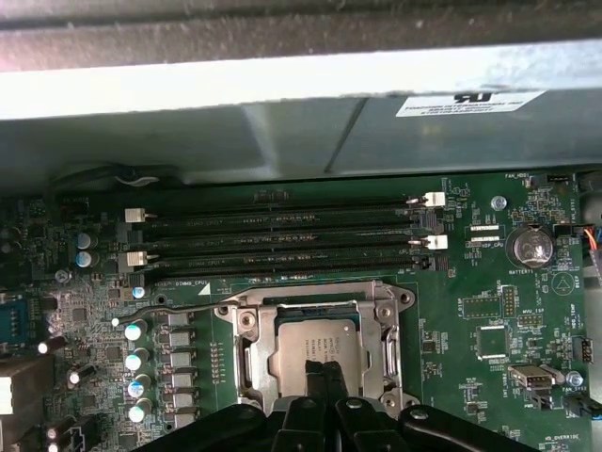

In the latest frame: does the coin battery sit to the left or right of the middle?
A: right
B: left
A
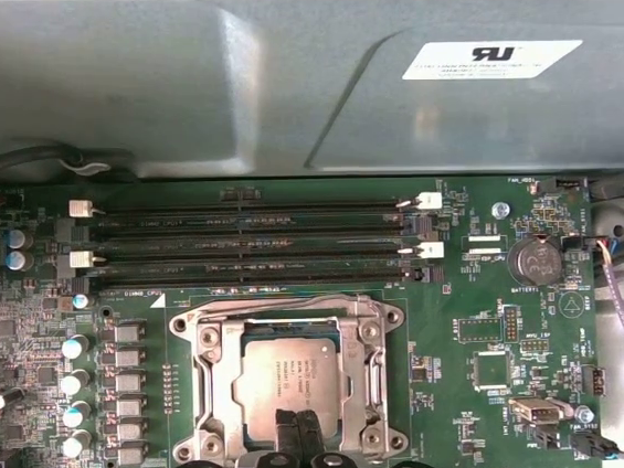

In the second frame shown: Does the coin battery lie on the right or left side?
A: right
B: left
A
